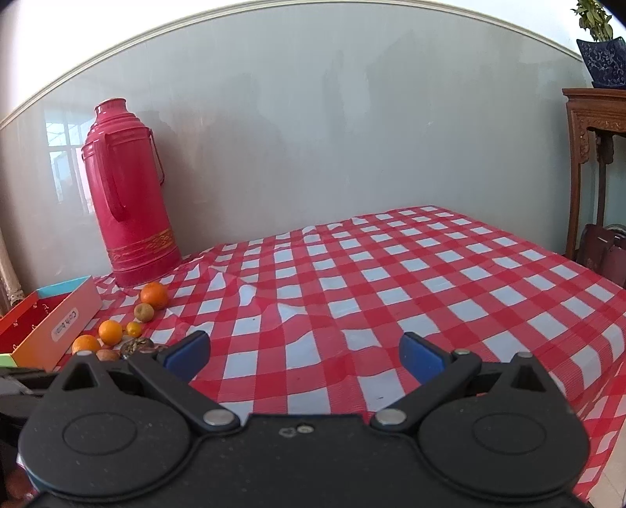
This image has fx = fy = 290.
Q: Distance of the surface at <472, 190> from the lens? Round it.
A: 25 inches.
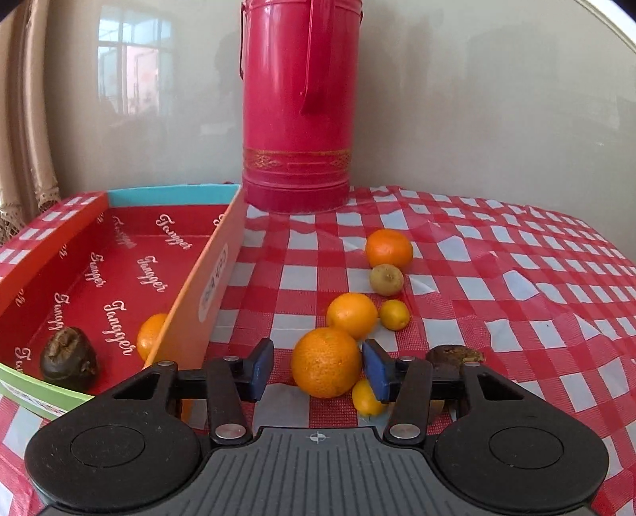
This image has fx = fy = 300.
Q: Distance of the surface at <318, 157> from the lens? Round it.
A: 12 inches.
